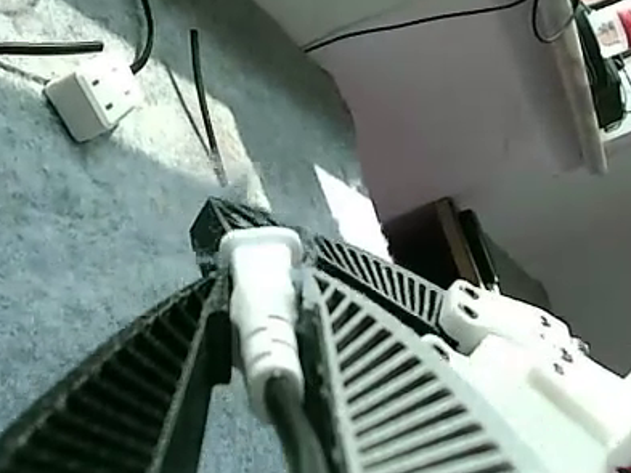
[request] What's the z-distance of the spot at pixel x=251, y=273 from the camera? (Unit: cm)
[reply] about 12.6 cm
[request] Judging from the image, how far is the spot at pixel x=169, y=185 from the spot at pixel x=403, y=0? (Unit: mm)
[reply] about 446 mm
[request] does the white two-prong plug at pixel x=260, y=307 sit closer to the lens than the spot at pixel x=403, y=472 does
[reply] no
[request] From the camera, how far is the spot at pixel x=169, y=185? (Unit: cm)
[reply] about 35.5 cm
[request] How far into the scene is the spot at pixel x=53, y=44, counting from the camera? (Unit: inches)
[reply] about 12.0 in
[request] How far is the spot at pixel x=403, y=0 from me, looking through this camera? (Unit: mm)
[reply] about 715 mm
